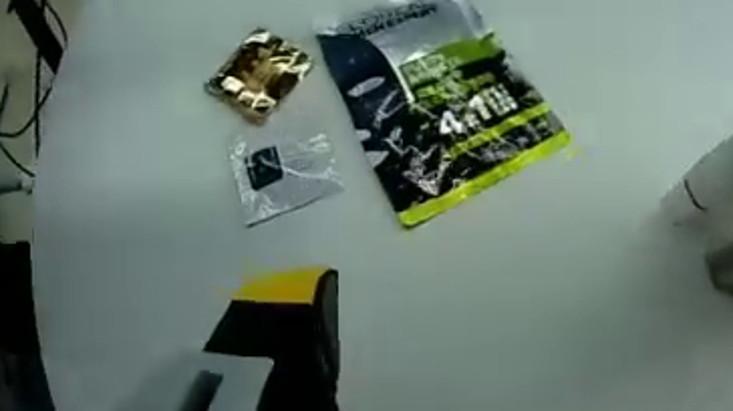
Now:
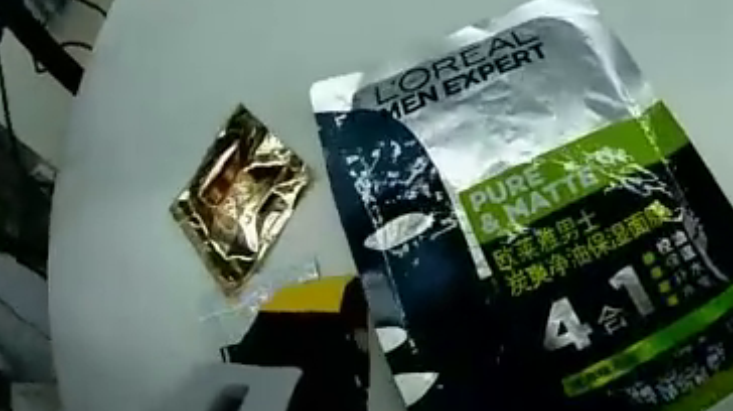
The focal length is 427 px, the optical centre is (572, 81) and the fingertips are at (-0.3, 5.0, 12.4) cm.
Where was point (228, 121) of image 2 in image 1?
[250, 36]
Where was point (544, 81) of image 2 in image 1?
[438, 23]
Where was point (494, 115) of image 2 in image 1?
[413, 37]
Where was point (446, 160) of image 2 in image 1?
[390, 55]
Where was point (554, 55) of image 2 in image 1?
[442, 12]
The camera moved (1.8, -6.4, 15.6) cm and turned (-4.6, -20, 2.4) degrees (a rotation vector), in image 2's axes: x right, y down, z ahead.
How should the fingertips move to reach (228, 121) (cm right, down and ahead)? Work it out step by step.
Match in image 1: (250, 36)
Lens distortion: noticeable, but triangulation still works here
With the camera's turn undone = (250, 36) rotated by (4.6, 20, -2.4) degrees = (438, 20)
Shift in x = 438 − 228 = 210 px
Pixels from centre = 438 − 572 = -134 px
Depth = (focal length × move right − pixels from centre × move ahead) / shift = (427 × 1.8 − (-134) × 15.6) / 210 = (768.6 − (-2090.4)) / 210 = 2859 / 210 = 13.6 cm
Right of the camera ≈ -14.5 cm
Down from the camera ≈ 1.7 cm
Offset = (right, down, depth) − fingertips = (-14.5, 1.7, 13.6) − (-0.3, 5.0, 12.4) = (-14.2, -3.3, 1.2) cm
Is that point where the fingertips would close? no
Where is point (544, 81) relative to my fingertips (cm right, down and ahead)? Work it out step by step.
Match in image 1: (438, 23)
Lens distortion: small
With the camera's turn undone = (438, 23) rotated by (4.6, 20, -2.4) degrees = (588, -7)
Shift in y = -7 − 81 = -88 px
Pixels from centre = -7 − 81 = -88 px
Depth = (focal length × move down − pixels from centre × move ahead) / shift = (427 × (-6.4) − (-88) × 15.6) / (-88) = (-2732.8 − (-1372.8)) / (-88) = -1360 / (-88) = 15.5 cm
Right of the camera = (x − centre x) × depth / focal length = (544 − 572) × 15.5 / 427 = -1.0 cm
Down from the camera = (y − centre y) × depth / focal length = (81 − 81) × 15.5 / 427 = 0.0 cm
Offset = (right, down, depth) − fingertips = (-1.0, 0.0, 15.5) − (-0.3, 5.0, 12.4) = (-0.7, -5.0, 3.1) cm
Is that point where the fingertips would close? no
